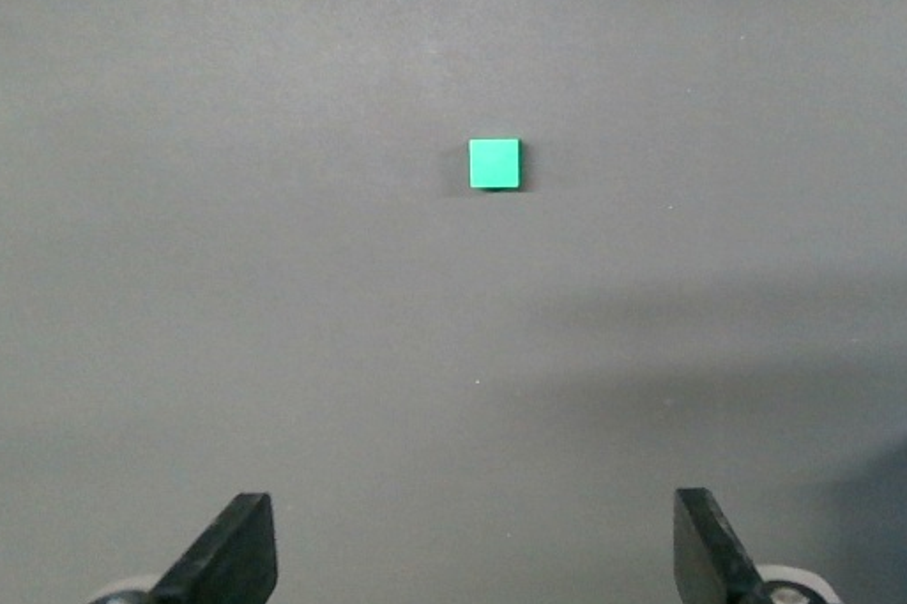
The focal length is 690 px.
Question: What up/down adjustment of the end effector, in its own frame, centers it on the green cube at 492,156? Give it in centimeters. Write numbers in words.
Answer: up: twelve centimetres

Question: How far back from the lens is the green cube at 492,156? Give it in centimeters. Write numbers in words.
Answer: fifty-one centimetres

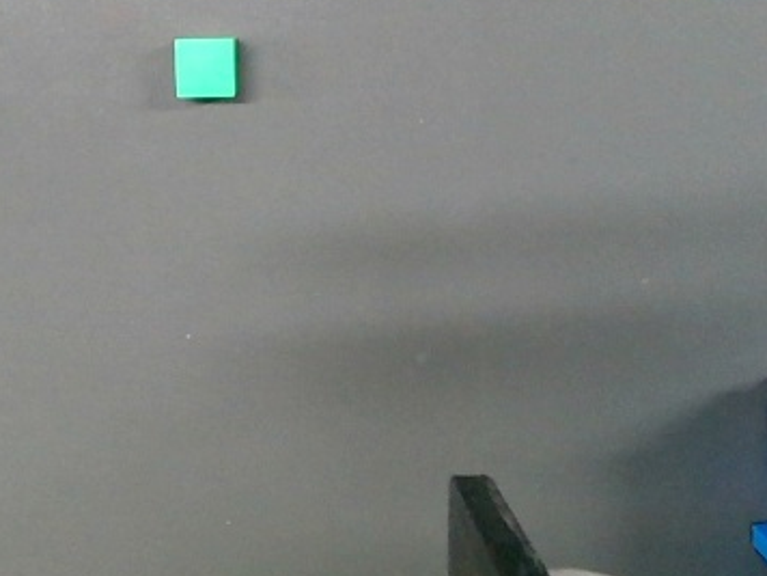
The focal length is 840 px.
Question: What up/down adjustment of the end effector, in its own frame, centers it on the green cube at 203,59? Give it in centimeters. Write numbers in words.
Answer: up: thirteen centimetres

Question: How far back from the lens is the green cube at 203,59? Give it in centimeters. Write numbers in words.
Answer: fifty-one centimetres

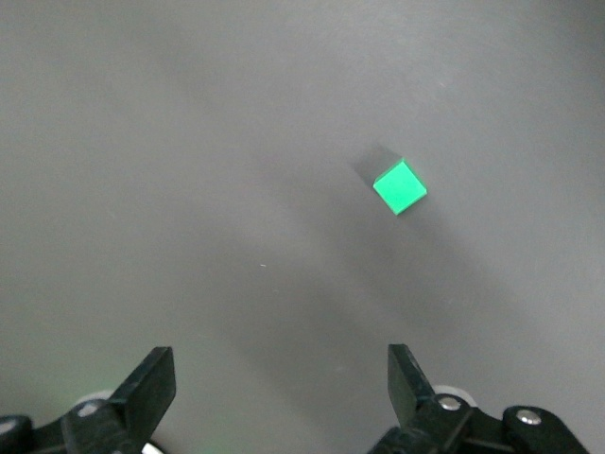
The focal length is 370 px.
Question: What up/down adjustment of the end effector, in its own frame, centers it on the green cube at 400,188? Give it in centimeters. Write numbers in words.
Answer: up: nine centimetres

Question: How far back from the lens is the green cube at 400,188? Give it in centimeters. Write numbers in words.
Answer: thirty-four centimetres

